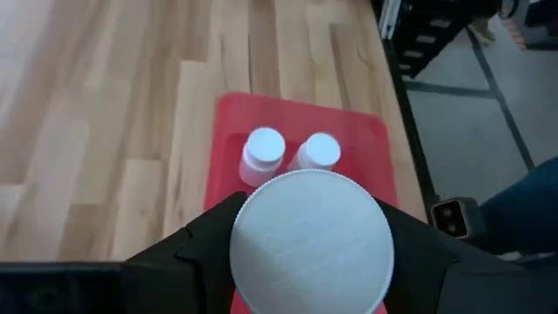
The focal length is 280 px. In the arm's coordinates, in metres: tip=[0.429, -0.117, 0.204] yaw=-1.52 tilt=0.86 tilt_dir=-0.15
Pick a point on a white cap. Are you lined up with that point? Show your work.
White cap: pixel (312, 242)
Spot straight below the gripper: (307, 208)
Error right in the picture ≈ -0.006 m
Error up in the picture ≈ -0.019 m
Picture right, in the arm's axes = (cos(yaw), sin(yaw)) = (cos(-1.52), sin(-1.52)) = (0.051, -0.999)
Picture up, in the arm's axes = (-sin(yaw), cos(yaw)) = (0.999, 0.051)
Move = error right · picture right + error up · picture up = -0.006 · (0.051, -0.999) + (-0.019) · (0.999, 0.051) = (-0.019, 0.005) m
New position = tip + move = (0.429, -0.117) + (-0.019, 0.005) = (0.410, -0.112) m
Distance to move = √((-0.019)² + 0.005²) = 0.01965 m
Lined up (within 0.02 m)? 0.01965 < 0.02, so yes
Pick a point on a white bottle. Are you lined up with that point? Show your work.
White bottle: pixel (264, 146)
Spot straight below the gripper: (307, 208)
Error right in the picture ≈ 0.003 m
Error up in the picture ≈ 0.102 m
Picture right, in the arm's axes = (cos(yaw), sin(yaw)) = (cos(-1.52), sin(-1.52)) = (0.051, -0.999)
Picture up, in the arm's axes = (-sin(yaw), cos(yaw)) = (0.999, 0.051)
Move = error right · picture right + error up · picture up = 0.003 · (0.051, -0.999) + 0.102 · (0.999, 0.051) = (0.102, 0.002) m
New position = tip + move = (0.429, -0.117) + (0.102, 0.002) = (0.531, -0.115) m
Distance to move = √(0.102² + 0.002²) = 0.102 m
Lined up (within 0.02 m)? 0.102 ≥ 0.02, so no
